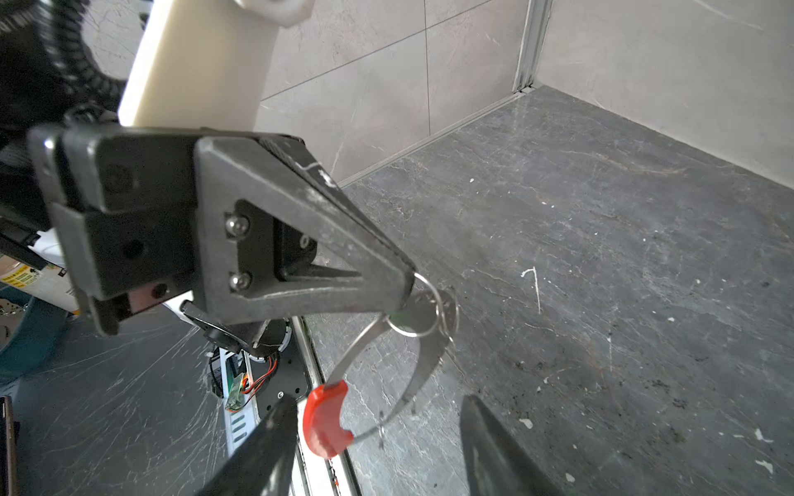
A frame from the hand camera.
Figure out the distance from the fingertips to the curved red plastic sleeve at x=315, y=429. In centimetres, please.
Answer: roughly 3.8 centimetres
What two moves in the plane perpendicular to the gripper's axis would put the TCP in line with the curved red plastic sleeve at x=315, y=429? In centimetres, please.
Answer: left: 2.5 centimetres; down: 2.7 centimetres
